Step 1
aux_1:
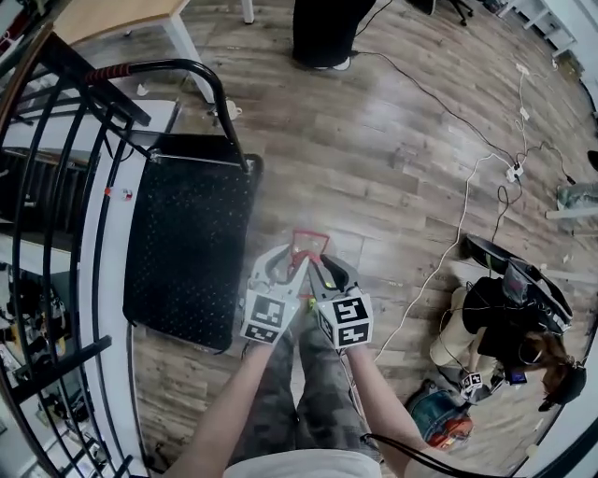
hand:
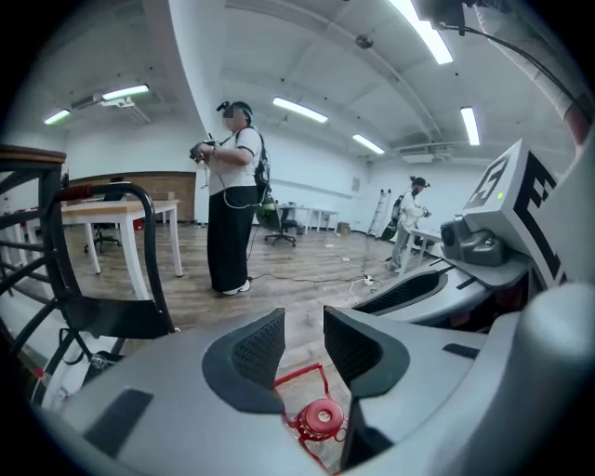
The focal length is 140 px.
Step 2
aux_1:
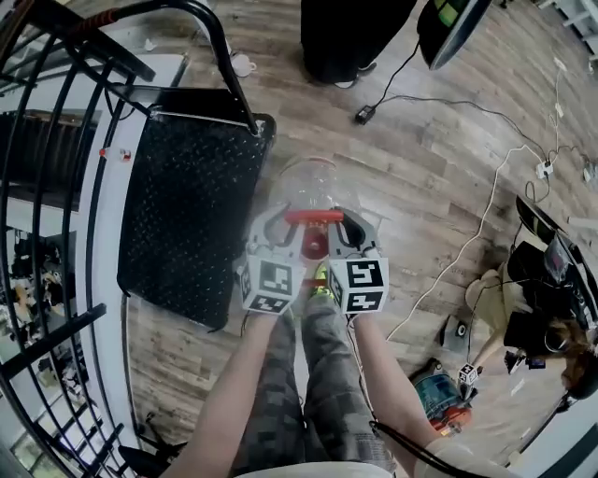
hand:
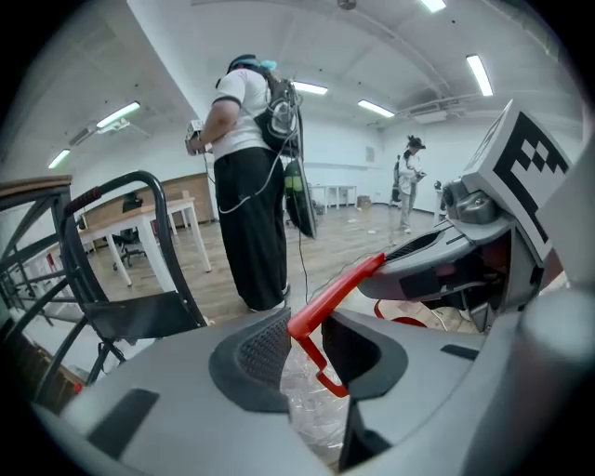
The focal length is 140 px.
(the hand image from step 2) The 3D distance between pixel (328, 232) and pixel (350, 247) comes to 2.0 feet.
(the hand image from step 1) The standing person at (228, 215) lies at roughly 2.8 feet from the camera.
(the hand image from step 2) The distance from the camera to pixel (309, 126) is 11.6 feet.
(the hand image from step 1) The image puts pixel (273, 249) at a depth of 7.8 feet.
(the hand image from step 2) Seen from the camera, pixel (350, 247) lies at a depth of 5.6 feet.
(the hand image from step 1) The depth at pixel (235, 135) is 2.6 feet.
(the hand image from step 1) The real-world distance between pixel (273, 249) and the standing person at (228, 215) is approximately 5.1 feet.
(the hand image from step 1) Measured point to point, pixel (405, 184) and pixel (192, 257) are 19.2 feet apart.
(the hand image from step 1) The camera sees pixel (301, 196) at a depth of 14.6 feet.
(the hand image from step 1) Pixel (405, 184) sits 12.9 feet from the camera.
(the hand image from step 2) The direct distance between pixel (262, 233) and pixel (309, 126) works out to 14.5 feet.
